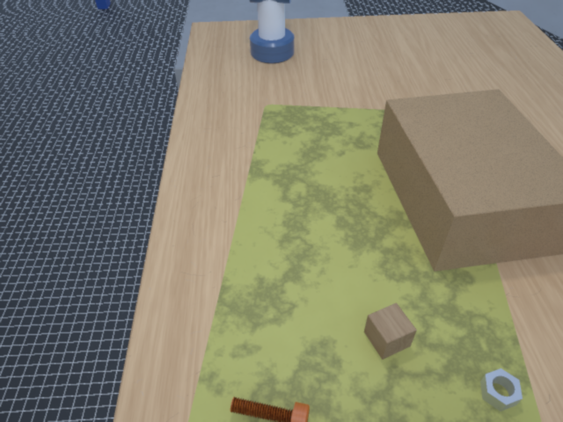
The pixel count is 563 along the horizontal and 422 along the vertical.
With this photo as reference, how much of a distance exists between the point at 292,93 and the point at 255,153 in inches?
6.11

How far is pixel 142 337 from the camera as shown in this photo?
0.41 metres

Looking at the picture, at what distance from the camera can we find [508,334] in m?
0.40

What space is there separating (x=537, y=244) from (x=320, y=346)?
0.783 ft

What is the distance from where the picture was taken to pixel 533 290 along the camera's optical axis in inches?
17.12

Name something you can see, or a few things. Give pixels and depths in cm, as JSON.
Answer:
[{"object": "block", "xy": [390, 331], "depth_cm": 37.3}, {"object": "bolt", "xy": [270, 411], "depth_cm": 34.3}]

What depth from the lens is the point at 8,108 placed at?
223.9 cm

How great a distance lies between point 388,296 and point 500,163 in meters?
0.17

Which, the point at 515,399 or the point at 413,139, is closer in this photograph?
the point at 515,399

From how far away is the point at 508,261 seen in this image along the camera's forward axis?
45.8 centimetres

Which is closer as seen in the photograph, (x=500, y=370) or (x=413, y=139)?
(x=500, y=370)

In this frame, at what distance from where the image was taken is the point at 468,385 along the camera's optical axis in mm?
370

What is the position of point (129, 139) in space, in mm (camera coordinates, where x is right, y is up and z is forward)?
(-686, 324, 2047)

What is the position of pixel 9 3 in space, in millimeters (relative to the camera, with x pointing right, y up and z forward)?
(-1916, 1458, 3188)

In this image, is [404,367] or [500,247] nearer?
[404,367]

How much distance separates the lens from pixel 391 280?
445 mm

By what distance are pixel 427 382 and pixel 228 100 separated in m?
0.48

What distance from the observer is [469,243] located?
42.6cm
